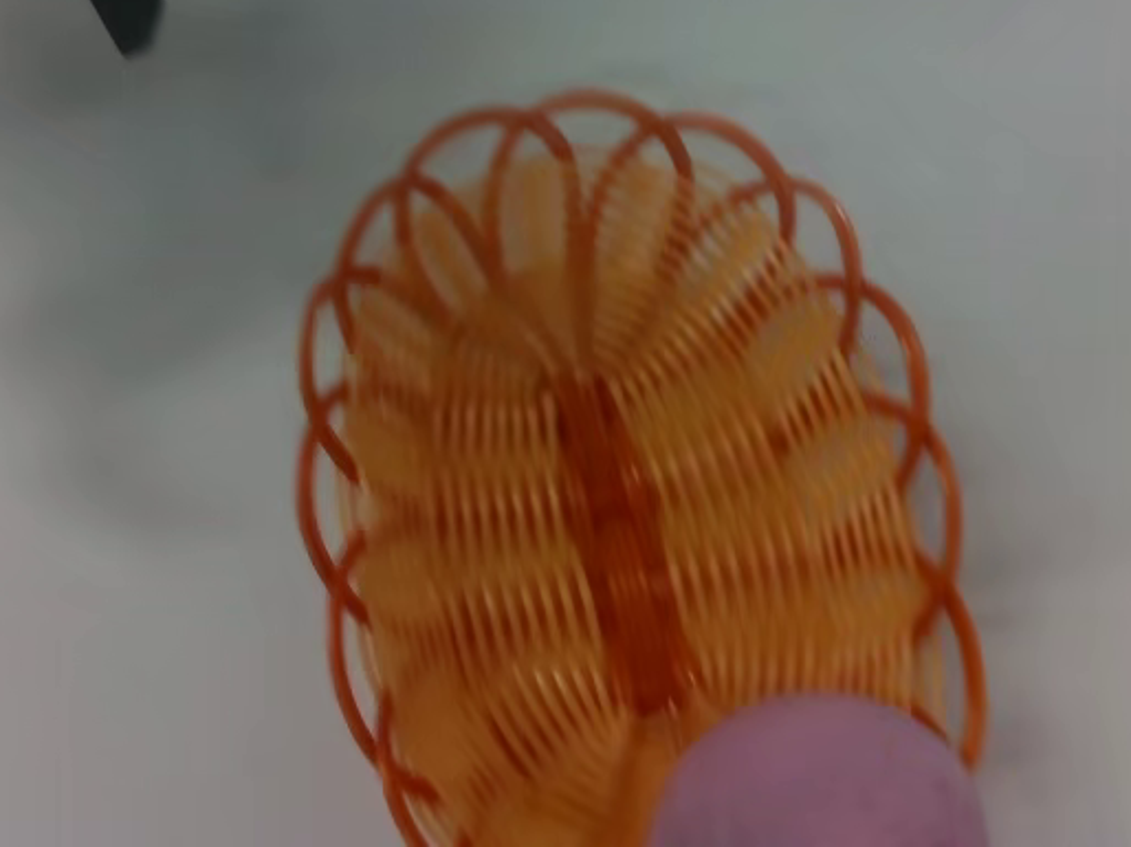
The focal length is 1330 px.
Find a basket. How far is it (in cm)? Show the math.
Position in the image: (615, 441)
Endpoints: (302, 529), (929, 401)
Apparent span = √((929 − 302)² + (529 − 401)²) = 640 px
Real span ≈ 14.2 cm
Depth = focal length × real span / apparent span = 1330 × 14.2 / 640 = 29.5 cm
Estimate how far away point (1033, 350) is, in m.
0.314
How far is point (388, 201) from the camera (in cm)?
31.6
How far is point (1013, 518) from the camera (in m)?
0.296
